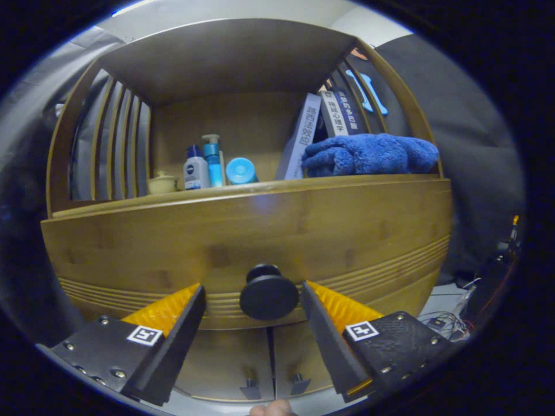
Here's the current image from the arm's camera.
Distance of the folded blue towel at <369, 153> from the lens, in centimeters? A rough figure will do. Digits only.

18

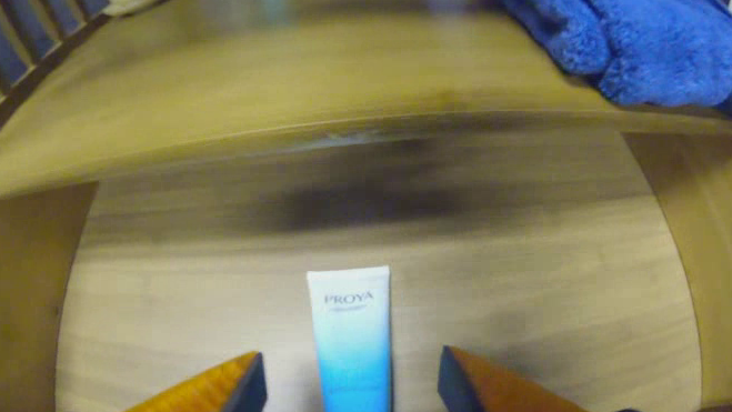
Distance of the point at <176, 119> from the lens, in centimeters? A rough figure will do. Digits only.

15

